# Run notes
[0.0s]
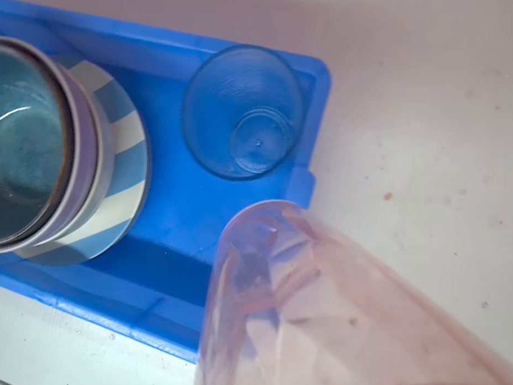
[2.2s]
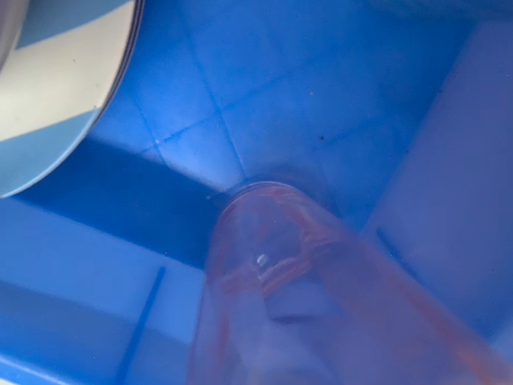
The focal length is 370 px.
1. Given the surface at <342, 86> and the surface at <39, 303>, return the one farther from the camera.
The surface at <342, 86>
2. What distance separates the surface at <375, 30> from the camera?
17.5 centimetres
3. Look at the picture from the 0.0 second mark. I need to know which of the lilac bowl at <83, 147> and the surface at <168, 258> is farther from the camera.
The surface at <168, 258>
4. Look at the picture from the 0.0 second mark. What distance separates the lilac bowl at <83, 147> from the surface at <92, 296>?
14.2 centimetres
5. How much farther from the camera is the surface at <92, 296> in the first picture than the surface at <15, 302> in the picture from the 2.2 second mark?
19.2 centimetres
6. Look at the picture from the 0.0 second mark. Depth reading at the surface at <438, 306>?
37.9 centimetres
